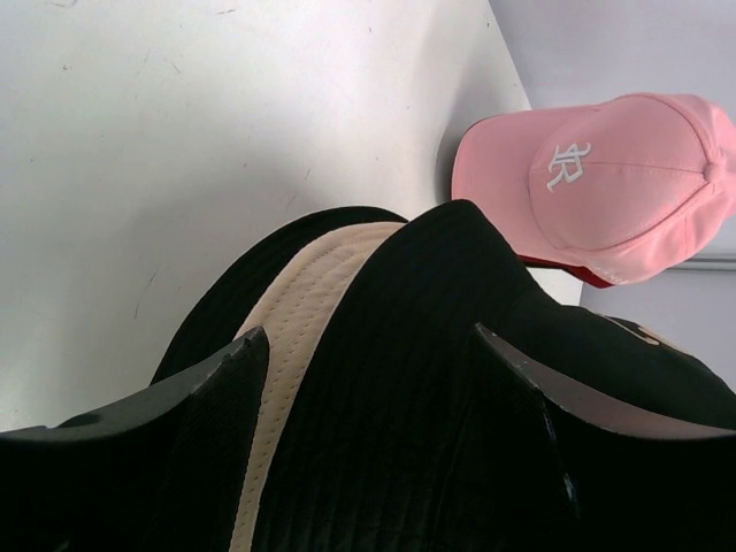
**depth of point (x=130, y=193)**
9.6 in

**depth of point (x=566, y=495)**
2.9 in

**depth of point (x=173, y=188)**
10.4 in

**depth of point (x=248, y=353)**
5.0 in

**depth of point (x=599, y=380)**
5.7 in

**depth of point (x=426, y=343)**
6.2 in

